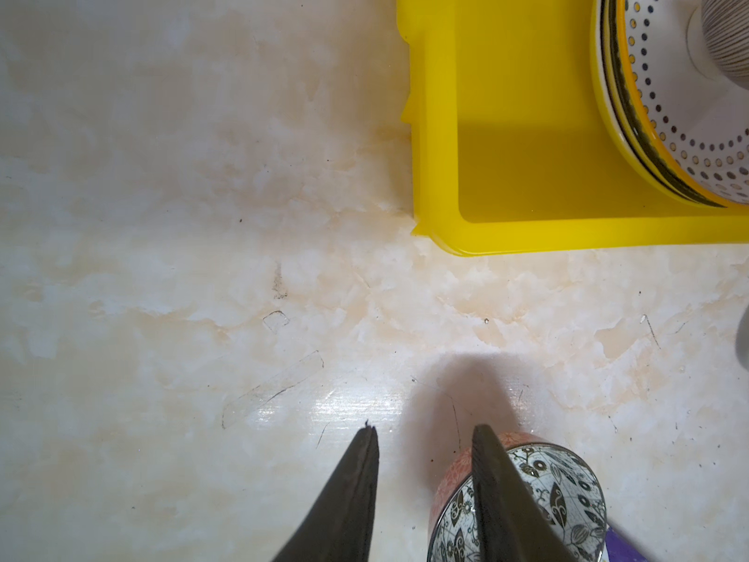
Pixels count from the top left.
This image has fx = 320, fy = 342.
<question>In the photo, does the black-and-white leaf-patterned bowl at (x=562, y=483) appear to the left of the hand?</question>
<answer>no</answer>
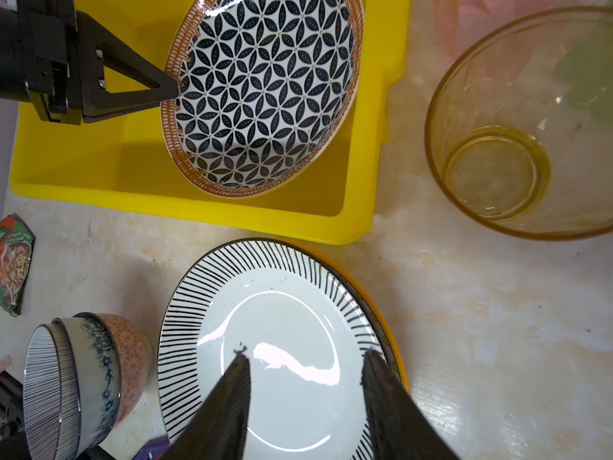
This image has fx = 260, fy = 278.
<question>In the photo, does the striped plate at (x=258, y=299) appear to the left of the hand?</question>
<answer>yes</answer>
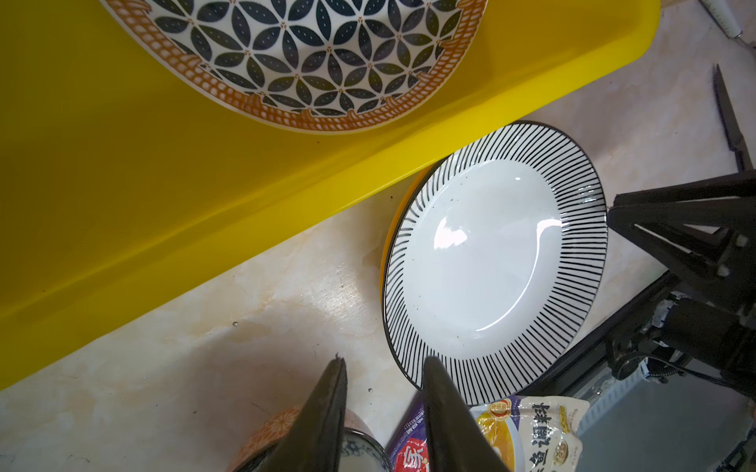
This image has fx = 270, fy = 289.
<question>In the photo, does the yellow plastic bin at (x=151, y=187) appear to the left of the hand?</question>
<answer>yes</answer>
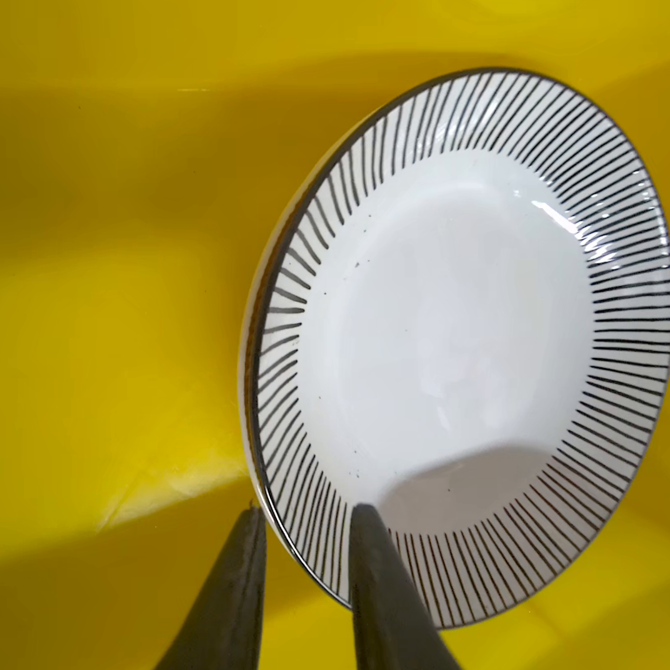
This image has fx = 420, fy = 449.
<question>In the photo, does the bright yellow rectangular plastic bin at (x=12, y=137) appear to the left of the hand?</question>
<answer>yes</answer>
